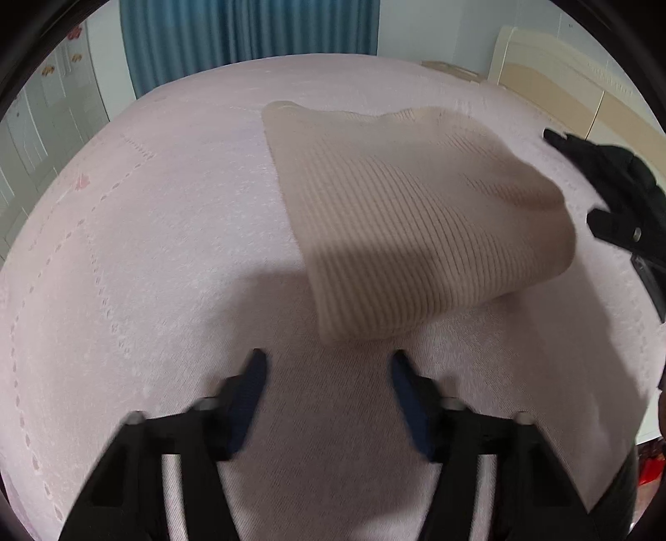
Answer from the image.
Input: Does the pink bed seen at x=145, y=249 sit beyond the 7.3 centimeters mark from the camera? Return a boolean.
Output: true
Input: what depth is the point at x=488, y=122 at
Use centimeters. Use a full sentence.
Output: From where the picture was taken, the point at x=488, y=122 is about 39.9 centimeters away.
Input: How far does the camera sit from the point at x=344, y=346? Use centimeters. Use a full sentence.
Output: Along the camera's viewing axis, the point at x=344, y=346 is 13.5 centimeters out.
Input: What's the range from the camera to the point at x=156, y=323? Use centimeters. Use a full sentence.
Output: The estimated depth of the point at x=156, y=323 from the camera is 14.0 centimeters.
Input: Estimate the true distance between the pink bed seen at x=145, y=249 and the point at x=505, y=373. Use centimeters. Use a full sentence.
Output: Going straight from the pink bed seen at x=145, y=249 to the point at x=505, y=373 covers 27.8 centimeters.
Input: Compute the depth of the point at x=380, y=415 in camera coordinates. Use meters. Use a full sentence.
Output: Relative to the camera, the point at x=380, y=415 sits at a depth of 0.115 meters.
